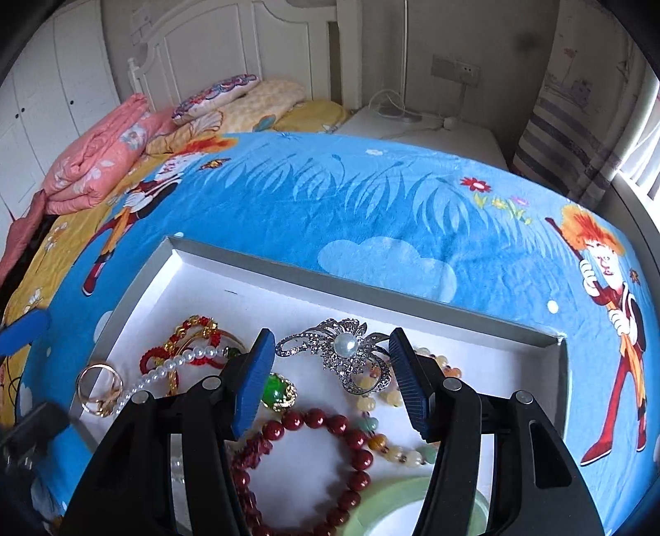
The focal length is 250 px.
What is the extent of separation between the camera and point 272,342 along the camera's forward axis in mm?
112

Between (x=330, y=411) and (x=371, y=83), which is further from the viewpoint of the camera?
(x=371, y=83)

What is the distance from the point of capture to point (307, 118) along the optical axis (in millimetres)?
748

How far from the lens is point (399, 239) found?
19.7 cm

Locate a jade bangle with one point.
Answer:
[394, 506]

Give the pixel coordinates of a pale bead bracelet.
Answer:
(388, 447)

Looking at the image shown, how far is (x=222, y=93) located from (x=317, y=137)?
0.67m

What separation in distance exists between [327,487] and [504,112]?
1102mm

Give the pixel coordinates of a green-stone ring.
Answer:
[281,392]

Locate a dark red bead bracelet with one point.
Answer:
[347, 437]

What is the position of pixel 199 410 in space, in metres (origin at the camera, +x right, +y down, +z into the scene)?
(-0.040, 0.042, 0.062)

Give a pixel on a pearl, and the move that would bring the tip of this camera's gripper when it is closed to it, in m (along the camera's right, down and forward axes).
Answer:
(342, 351), offset (0.004, 0.001, -0.013)

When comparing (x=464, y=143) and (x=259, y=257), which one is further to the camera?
(x=464, y=143)

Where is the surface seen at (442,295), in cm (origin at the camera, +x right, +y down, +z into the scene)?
(7.6, 1.6, 16.3)

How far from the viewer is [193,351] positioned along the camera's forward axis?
13.1 cm

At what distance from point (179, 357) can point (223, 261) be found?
72mm

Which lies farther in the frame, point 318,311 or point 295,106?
point 295,106

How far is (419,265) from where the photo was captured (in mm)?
181

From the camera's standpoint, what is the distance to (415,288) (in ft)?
0.55

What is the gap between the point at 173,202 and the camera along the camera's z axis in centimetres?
25.2

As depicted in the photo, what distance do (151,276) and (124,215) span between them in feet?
0.62

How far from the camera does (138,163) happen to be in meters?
0.76
